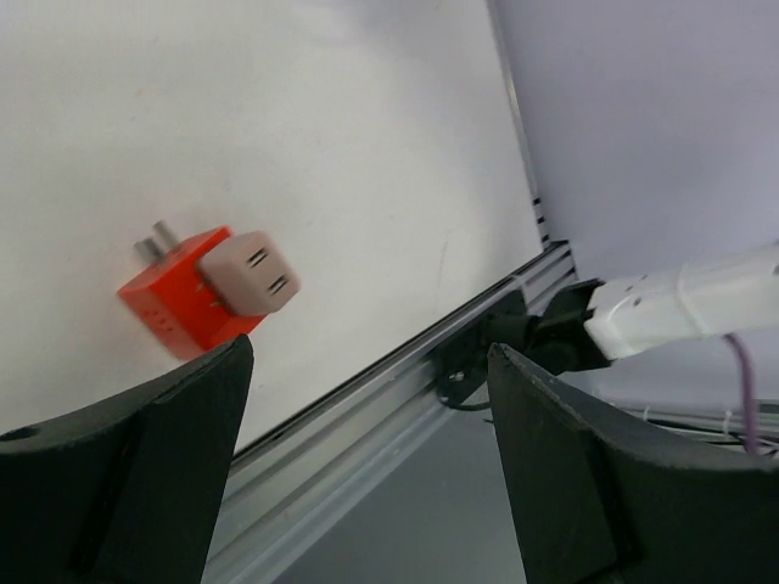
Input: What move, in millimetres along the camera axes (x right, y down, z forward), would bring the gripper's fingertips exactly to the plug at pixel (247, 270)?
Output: (-64, -30, 88)
